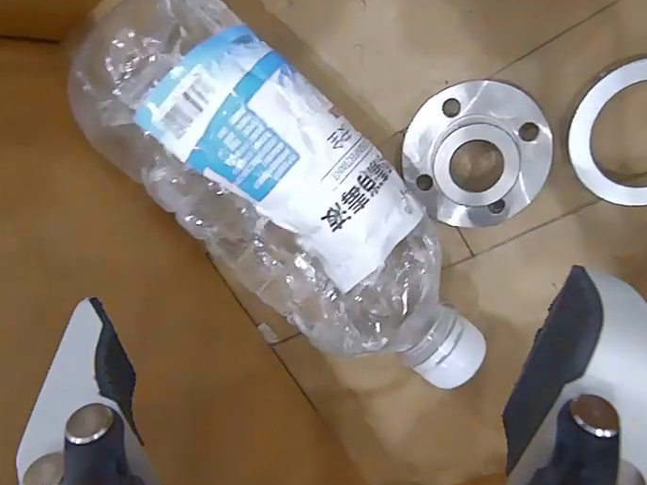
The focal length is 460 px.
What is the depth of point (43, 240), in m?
0.158
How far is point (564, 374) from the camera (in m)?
0.086
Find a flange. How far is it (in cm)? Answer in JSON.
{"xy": [493, 118], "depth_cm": 17.5}
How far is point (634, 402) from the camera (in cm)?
8.0
